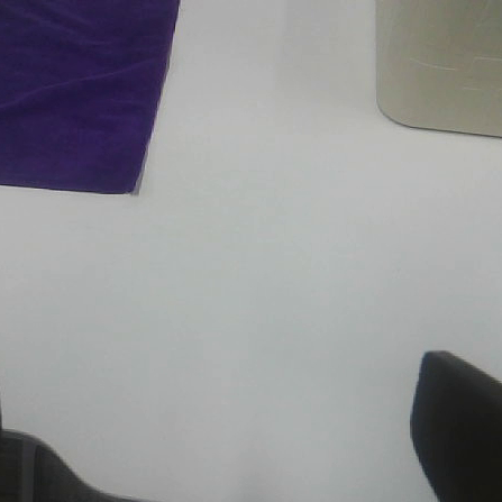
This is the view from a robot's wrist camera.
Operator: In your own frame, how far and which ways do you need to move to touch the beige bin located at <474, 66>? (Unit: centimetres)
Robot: right by 20.4 centimetres, up by 5.0 centimetres, forward by 32.8 centimetres
